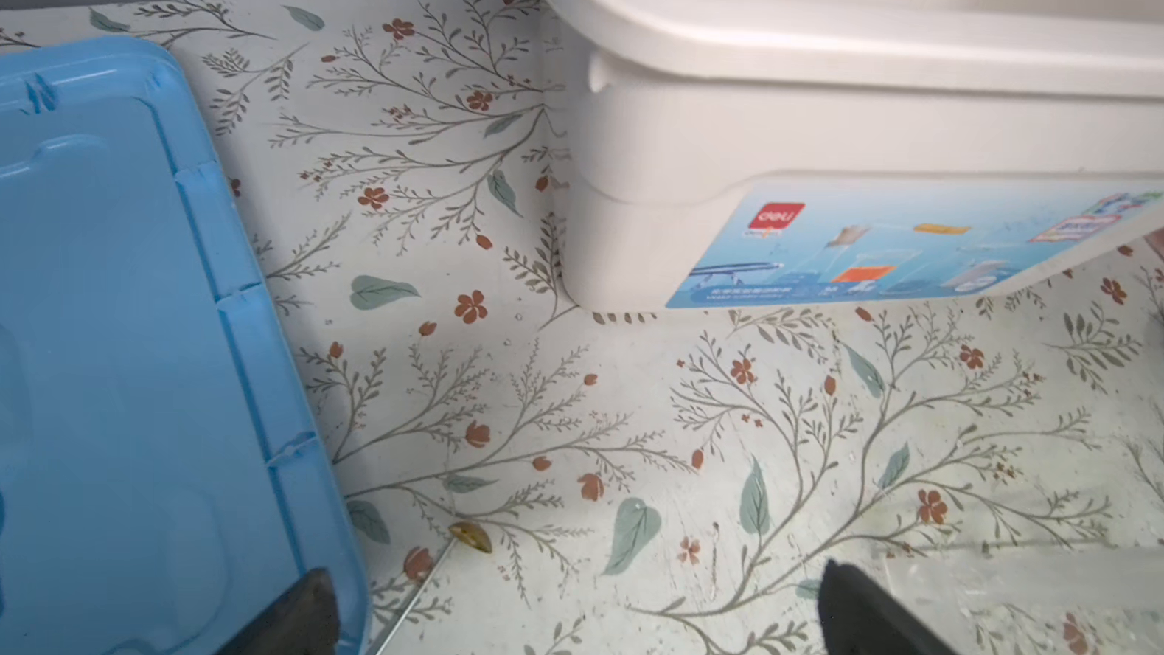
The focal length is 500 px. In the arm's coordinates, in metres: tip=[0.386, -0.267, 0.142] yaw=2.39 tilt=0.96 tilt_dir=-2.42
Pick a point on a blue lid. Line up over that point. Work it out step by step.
Blue lid: pixel (104, 493)
Spot straight below the gripper: (534, 599)
Gap right in the picture ≈ -0.168 m
Gap up in the picture ≈ 0.035 m
Picture right, in the arm's axes = (cos(yaw), sin(yaw)) = (cos(2.39), sin(2.39)) = (-0.731, 0.683)
Picture up, in the arm's axes = (-sin(yaw), cos(yaw)) = (-0.683, -0.731)
Move = gap right × picture right + gap up × picture up = -0.168 × (-0.731, 0.683) + 0.035 × (-0.683, -0.731) = (0.099, -0.140) m
Target = tip + move = (0.386, -0.267) + (0.099, -0.140) = (0.485, -0.407) m
Distance to move = √(0.099² + (-0.140)²) = 0.171 m
Already lined up (within 0.02 m)? 0.171 ≥ 0.02, so no
